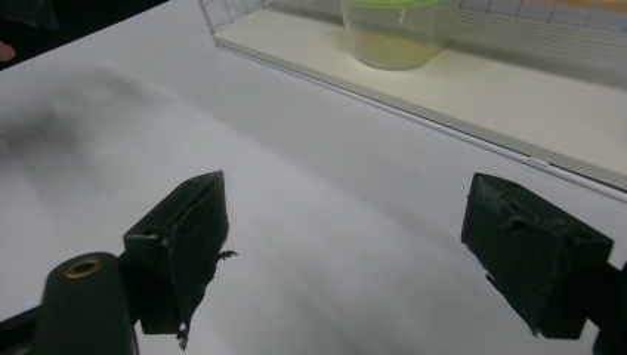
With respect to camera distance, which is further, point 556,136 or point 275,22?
point 275,22

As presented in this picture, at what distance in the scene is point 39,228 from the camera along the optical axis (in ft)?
0.710

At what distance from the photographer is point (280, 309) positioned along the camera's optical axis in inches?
6.23

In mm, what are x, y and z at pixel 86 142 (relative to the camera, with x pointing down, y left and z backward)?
(-31, 195, -275)

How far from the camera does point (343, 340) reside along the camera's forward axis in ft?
0.475

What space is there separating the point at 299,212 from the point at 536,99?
17.2 centimetres

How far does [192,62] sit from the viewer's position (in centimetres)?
34.8

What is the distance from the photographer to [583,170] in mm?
175

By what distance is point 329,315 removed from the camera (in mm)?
153

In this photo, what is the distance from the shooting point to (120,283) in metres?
0.060

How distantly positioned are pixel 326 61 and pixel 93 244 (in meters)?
0.224

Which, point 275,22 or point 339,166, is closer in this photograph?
point 339,166

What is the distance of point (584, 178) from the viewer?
0.177 meters

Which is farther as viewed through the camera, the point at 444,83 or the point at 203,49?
the point at 203,49

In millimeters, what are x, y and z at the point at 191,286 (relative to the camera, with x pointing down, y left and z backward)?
(25, 28, -75)

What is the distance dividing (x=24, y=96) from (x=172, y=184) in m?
0.262

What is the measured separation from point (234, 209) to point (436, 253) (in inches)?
4.82
